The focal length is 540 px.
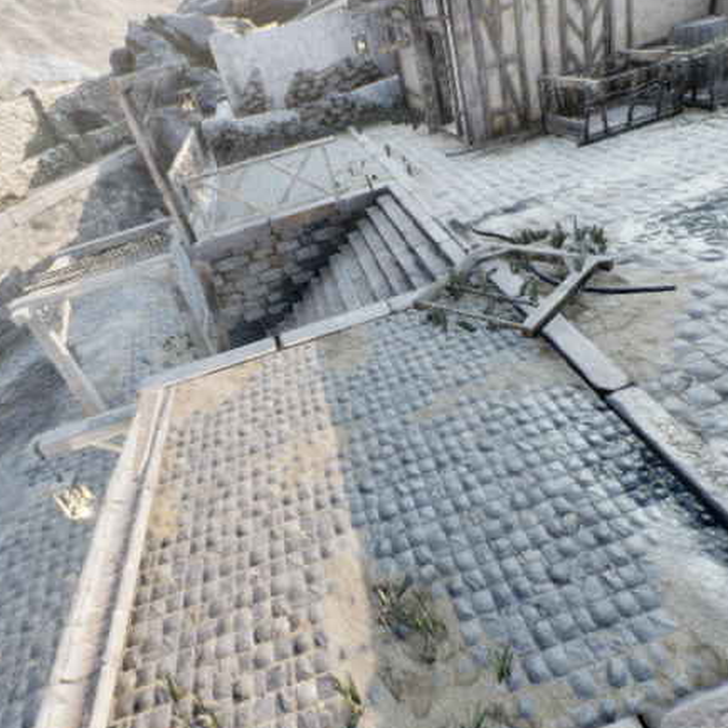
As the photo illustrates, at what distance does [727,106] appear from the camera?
29.1 ft

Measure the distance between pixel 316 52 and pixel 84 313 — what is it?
11042mm

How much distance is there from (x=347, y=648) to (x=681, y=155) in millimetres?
8235

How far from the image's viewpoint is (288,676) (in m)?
3.33

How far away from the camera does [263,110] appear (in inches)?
616

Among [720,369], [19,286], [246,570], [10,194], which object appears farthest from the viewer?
[10,194]

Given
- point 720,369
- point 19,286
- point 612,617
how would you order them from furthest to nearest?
point 19,286 > point 720,369 > point 612,617

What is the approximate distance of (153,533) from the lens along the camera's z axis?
453cm

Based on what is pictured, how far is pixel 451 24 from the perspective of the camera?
9.56 m

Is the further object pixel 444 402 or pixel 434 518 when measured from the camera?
pixel 444 402

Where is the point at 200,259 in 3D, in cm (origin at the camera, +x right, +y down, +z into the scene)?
(-312, -204, 1029)

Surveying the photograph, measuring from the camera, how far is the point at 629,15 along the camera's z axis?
976 centimetres

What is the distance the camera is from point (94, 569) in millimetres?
4273

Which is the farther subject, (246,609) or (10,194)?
(10,194)

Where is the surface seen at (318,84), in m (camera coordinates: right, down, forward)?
(-1.32, -8.25, 15.26)

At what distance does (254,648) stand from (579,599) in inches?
78.5

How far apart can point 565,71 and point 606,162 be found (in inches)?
121

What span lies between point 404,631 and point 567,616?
950 mm

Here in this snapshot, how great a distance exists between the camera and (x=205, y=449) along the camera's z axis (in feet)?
17.1

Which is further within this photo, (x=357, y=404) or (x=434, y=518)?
(x=357, y=404)

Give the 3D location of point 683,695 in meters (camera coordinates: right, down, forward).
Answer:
(1.57, 1.61, 2.73)

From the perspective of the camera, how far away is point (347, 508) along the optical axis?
4.20 metres

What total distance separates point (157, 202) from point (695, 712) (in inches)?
951
